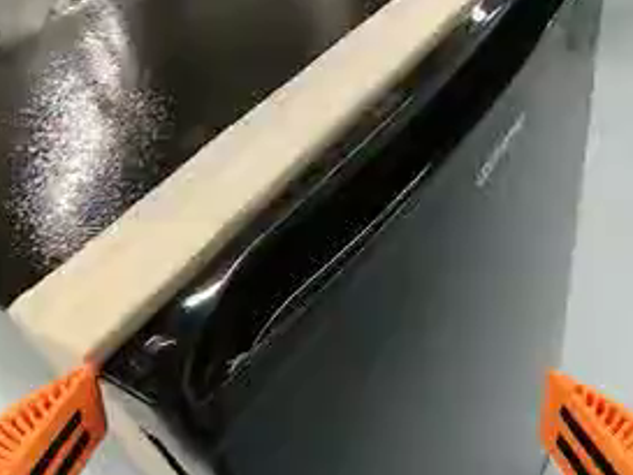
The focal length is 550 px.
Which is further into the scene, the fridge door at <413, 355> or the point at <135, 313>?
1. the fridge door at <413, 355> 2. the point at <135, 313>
1.
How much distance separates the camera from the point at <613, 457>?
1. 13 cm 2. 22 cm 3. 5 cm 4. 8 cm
1.
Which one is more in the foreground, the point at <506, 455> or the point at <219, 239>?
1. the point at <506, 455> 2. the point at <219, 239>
2.
